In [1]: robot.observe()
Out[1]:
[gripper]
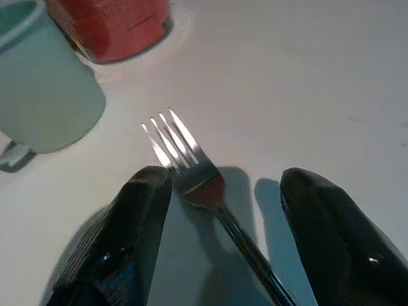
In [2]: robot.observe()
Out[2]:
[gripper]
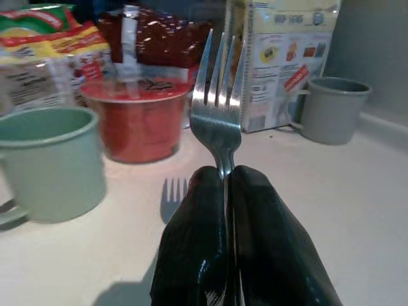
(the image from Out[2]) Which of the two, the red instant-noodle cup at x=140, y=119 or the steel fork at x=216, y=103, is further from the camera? Looks like the red instant-noodle cup.
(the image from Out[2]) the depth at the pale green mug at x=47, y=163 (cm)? Depth: 19.7 cm.
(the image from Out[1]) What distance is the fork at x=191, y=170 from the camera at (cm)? About 15.3 cm from the camera.
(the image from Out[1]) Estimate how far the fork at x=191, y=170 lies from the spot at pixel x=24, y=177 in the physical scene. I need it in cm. Somewhere around 13.3 cm.
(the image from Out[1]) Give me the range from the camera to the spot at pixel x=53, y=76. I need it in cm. It's about 16.5 cm away.
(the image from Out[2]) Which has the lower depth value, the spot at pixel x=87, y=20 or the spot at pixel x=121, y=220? The spot at pixel x=121, y=220 is closest.
